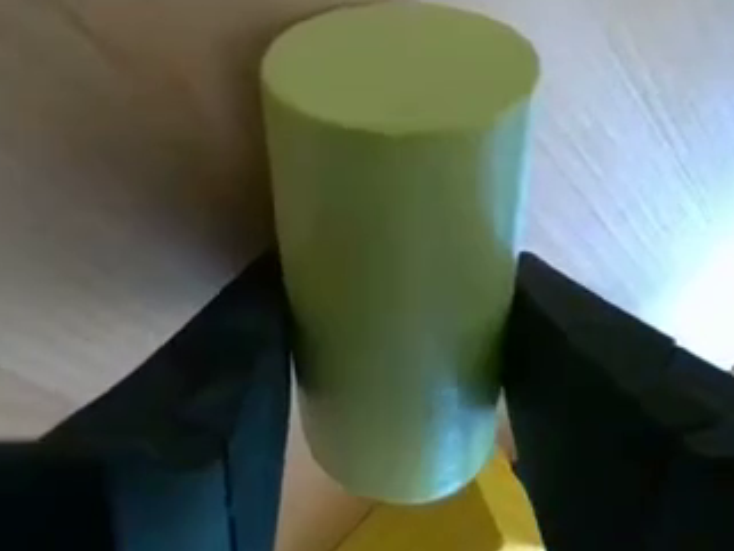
### In the real world, how wide is the light-green cylinder block located at (401, 232)? Report lengths in mm. Roughly is fine.
28 mm

### What's the physical length of the light-green cylinder block located at (401, 232)? Report lengths in mm. Roughly is fine.
66 mm

